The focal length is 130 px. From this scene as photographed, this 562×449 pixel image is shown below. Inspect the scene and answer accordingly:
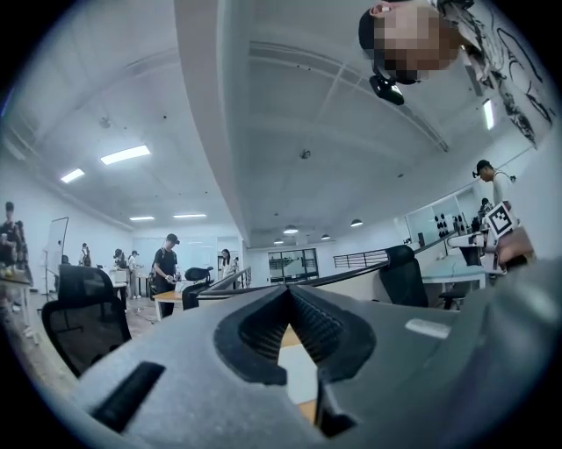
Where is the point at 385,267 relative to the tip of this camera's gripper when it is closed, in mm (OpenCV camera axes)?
(836, 326, 821)

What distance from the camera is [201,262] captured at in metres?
4.49

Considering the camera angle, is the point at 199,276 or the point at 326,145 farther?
the point at 326,145

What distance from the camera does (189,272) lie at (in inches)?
40.52

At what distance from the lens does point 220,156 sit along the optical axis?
1.12m

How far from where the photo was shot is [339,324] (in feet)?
0.19

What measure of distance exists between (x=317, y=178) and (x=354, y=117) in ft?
6.71

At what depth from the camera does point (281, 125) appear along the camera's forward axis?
2.23m

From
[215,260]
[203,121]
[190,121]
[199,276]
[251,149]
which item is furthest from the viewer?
[215,260]

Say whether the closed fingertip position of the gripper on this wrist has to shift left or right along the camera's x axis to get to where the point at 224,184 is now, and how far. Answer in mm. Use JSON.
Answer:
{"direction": "left", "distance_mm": 787}

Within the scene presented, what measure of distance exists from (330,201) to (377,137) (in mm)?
3079

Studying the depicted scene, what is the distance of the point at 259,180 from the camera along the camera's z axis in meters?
3.68

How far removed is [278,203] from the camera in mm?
5086

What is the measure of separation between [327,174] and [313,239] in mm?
4367

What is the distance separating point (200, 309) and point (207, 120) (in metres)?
1.15

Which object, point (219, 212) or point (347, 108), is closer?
point (347, 108)

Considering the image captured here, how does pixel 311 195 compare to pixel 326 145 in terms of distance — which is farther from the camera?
pixel 311 195

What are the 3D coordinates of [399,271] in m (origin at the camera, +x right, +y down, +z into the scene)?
(0.977, 0.427, 0.898)

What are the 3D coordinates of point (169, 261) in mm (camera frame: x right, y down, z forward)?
(-2046, 705, 1862)

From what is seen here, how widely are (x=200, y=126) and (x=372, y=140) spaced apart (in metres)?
3.54

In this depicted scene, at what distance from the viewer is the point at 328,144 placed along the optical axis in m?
2.73

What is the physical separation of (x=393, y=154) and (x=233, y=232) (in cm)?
621.7

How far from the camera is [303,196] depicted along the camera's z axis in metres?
4.83

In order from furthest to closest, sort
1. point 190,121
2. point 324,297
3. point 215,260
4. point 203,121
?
point 215,260 → point 190,121 → point 203,121 → point 324,297

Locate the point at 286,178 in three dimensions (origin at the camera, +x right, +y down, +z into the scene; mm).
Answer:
(34, -1286, 3787)

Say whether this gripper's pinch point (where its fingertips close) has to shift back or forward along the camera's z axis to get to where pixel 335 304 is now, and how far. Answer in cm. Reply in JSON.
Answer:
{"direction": "back", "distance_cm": 3.9}

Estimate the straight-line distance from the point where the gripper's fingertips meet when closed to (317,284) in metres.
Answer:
0.85
